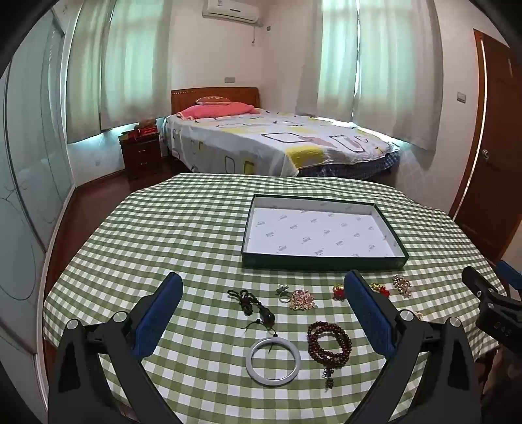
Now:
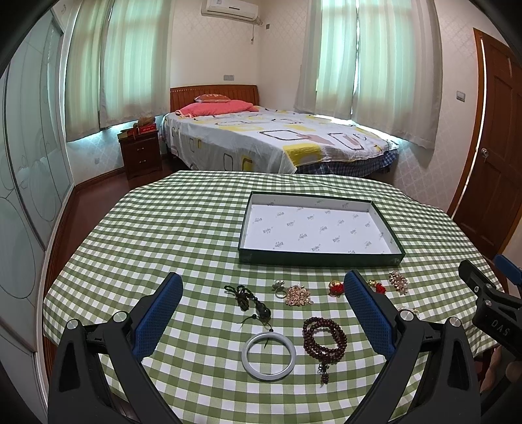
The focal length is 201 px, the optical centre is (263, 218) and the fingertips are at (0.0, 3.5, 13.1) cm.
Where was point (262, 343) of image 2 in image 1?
[266, 348]
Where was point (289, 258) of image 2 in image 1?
[293, 262]
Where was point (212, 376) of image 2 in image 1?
[216, 382]
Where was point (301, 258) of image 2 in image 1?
[305, 262]
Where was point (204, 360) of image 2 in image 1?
[208, 366]
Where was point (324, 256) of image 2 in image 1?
[328, 260]
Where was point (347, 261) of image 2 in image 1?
[351, 265]
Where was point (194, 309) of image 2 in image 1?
[197, 313]
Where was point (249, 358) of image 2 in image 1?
[253, 363]
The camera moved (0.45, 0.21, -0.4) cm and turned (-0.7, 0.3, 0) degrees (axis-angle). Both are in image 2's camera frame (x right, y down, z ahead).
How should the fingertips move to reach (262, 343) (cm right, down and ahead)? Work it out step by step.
Same point in image 1: (266, 348)
Lens distortion: too large to triangulate
Estimated depth ≈ 23.0 cm
Right of the camera ≈ -0.2 cm
Down from the camera ≈ 16.7 cm
Offset = (right, down, depth) − fingertips = (-0.2, 16.7, 23.0) − (0.0, 3.5, 13.1) = (-0.2, 13.2, 9.9) cm
Would the fingertips close on that exact spot? no
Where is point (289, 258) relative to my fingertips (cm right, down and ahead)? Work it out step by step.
Same point in image 1: (293, 262)
Lens distortion: small
Corrected for the turn = (293, 262) rotated by (0.7, -0.3, 0) degrees = (292, 259)
Shift in x = 292 − 289 = 3 px, too small to triangulate
Estimated depth ≈ 33.8 cm
Right of the camera ≈ 4.4 cm
Down from the camera ≈ 7.0 cm
Offset = (right, down, depth) − fingertips = (4.4, 7.0, 33.8) − (0.0, 3.5, 13.1) = (4.4, 3.5, 20.7) cm
Would the fingertips close on that exact spot? no
